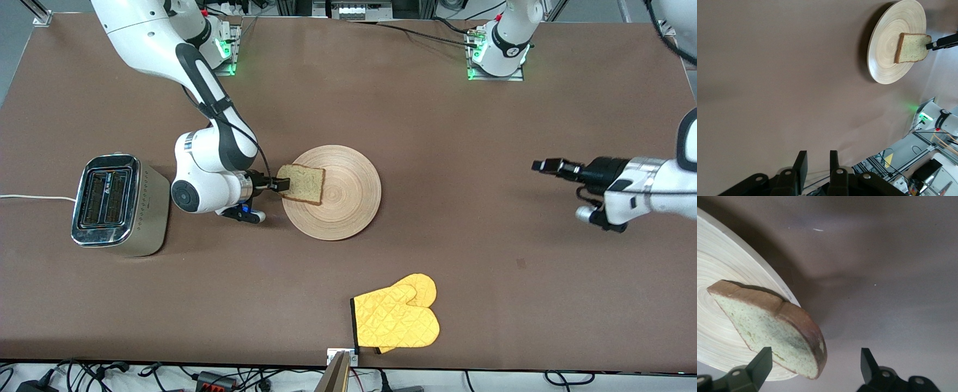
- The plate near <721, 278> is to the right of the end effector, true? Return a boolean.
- false
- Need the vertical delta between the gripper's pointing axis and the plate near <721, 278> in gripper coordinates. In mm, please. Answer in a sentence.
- Shift 76 mm up to line up.
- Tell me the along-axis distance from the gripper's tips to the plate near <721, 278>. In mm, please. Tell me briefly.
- Around 37 mm forward.
